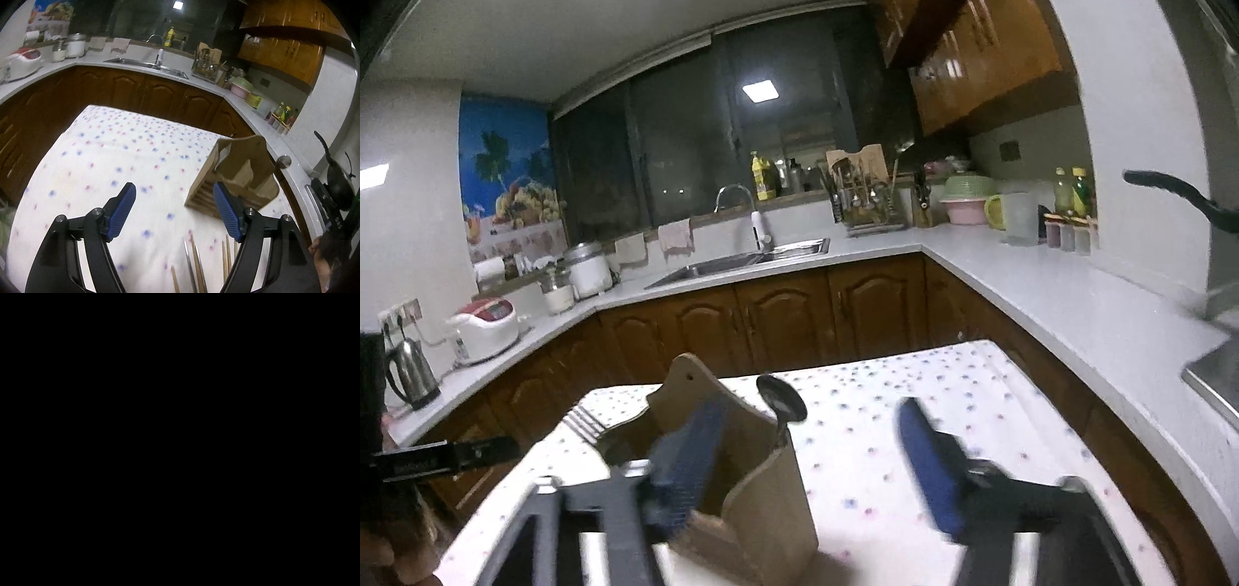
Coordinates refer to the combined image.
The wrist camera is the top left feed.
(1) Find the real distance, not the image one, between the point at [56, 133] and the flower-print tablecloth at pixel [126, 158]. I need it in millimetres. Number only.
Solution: 1140
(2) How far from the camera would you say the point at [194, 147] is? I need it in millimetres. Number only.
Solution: 450
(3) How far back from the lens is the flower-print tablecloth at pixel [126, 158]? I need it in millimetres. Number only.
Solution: 328
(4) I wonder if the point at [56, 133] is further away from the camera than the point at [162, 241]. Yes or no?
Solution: yes
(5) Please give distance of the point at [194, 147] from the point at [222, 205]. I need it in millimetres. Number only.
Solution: 360
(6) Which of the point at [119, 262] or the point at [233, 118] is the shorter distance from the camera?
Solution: point at [119, 262]
